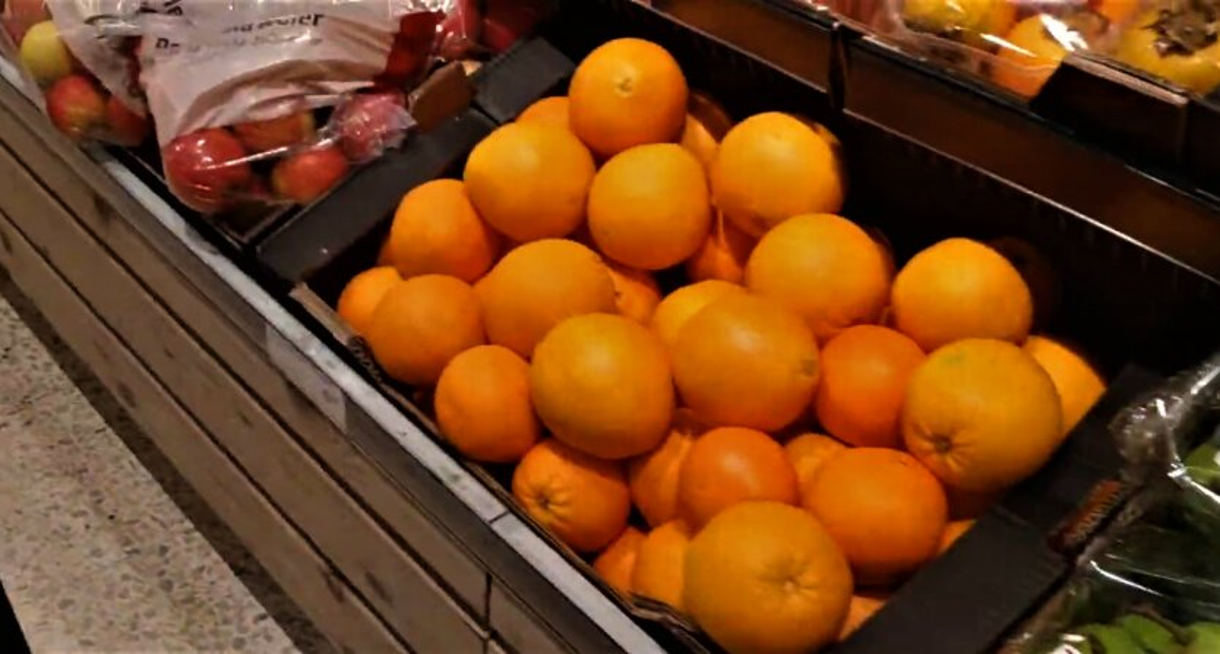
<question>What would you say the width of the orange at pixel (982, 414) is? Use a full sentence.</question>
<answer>Edge to edge, the orange at pixel (982, 414) spans 8.0 centimetres.</answer>
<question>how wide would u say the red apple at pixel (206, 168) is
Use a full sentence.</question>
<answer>To grasp the red apple at pixel (206, 168), the gripper must open about 6.3 centimetres.</answer>
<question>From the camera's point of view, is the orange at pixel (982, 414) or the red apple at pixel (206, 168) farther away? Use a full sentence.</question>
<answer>Measured from the camera, the farther of the red apple at pixel (206, 168) and the orange at pixel (982, 414) is the red apple.</answer>
